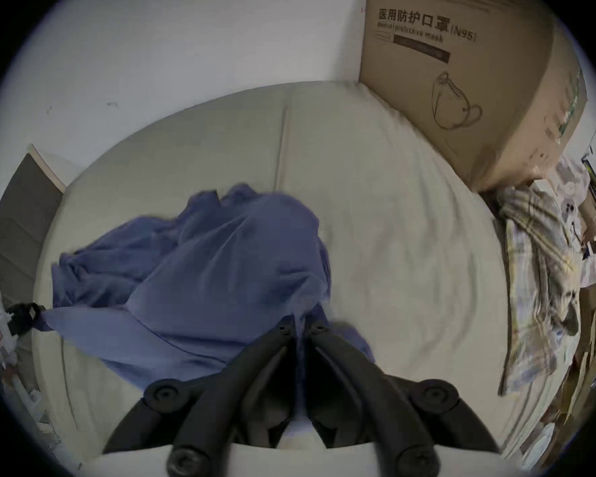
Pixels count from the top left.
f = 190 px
Query: In this picture, how far from the camera is the surface at [422, 231]? Roughly is fine.
Result: Approx. 9 inches
Query: Is the shirt seen at [206, 277] located more distant from the camera compared to the surface at [226, 134]? Write 1 for yes and 0 for no.
Result: 0
